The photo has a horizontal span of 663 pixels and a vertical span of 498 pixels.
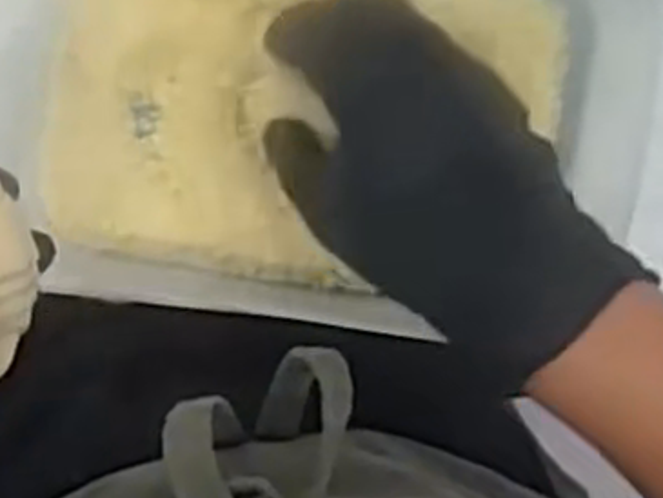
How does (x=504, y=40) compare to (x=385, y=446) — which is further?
(x=504, y=40)

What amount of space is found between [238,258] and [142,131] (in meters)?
0.062

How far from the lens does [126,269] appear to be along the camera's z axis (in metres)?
0.497

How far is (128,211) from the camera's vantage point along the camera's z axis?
0.498 m

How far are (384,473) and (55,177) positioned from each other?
0.564ft

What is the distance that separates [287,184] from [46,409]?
0.430ft

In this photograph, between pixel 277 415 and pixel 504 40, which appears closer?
pixel 277 415

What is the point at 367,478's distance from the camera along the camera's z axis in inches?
16.65

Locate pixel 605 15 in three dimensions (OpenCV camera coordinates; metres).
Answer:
(0.108, -0.092, 0.521)

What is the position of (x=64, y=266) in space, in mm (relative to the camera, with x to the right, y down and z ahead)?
(-103, 7, 493)

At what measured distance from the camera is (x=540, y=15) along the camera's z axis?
52.0cm

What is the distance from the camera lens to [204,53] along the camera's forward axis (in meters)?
0.501

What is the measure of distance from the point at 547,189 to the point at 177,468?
15.3 centimetres

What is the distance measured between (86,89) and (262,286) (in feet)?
0.335

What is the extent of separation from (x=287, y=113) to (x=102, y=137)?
0.240 feet

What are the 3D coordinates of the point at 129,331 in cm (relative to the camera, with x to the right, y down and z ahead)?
(-7.9, 3.2, 50.2)

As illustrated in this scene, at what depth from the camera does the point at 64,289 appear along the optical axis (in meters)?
0.493

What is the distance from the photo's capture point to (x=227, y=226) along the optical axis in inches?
19.78

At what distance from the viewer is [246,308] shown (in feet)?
1.636

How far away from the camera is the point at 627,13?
1.715 feet
